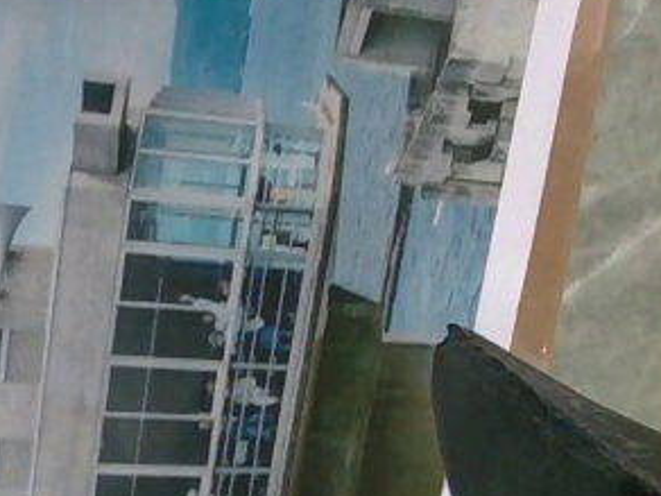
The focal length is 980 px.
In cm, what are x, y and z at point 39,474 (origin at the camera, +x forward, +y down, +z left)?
(29.5, 7.0, 9.0)

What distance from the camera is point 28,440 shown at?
29.1 cm

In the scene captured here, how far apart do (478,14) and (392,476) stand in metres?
0.157

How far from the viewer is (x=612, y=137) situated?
1.162ft

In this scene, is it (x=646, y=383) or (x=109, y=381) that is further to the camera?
(x=646, y=383)

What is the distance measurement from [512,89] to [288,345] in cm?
11.1

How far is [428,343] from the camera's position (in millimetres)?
339

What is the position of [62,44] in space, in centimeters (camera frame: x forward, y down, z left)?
(26.5, -5.7, 7.5)

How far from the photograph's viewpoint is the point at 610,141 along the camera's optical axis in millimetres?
354

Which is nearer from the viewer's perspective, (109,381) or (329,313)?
(109,381)

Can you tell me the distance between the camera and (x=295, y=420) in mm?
325

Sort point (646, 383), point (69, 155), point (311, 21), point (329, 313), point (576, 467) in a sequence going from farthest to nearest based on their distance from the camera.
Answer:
point (646, 383)
point (329, 313)
point (311, 21)
point (69, 155)
point (576, 467)

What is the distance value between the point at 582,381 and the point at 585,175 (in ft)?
0.253

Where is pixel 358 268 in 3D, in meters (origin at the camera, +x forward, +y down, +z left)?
(0.321, 0.006, -0.008)

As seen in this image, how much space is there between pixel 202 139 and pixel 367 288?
7.6cm

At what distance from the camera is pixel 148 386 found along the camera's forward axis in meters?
0.301

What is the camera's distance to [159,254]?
0.292 m

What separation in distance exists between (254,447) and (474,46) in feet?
0.482

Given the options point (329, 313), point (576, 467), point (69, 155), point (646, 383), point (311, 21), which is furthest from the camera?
point (646, 383)

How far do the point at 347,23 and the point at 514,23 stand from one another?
58 millimetres

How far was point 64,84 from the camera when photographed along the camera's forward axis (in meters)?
0.268

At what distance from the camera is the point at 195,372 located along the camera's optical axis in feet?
1.004
